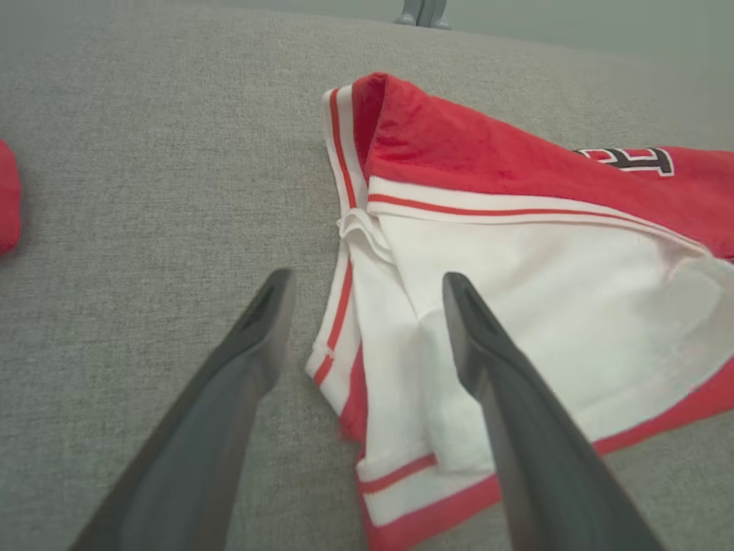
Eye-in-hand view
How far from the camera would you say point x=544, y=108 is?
The camera sees point x=544, y=108 at a depth of 26.5 centimetres.
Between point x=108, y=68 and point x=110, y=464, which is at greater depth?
Between point x=110, y=464 and point x=108, y=68, the one that lies farther from the camera is point x=108, y=68.
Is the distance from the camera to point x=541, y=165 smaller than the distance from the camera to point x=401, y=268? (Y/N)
N
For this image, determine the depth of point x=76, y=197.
The camera is separated from point x=76, y=197 by 15.5 centimetres.
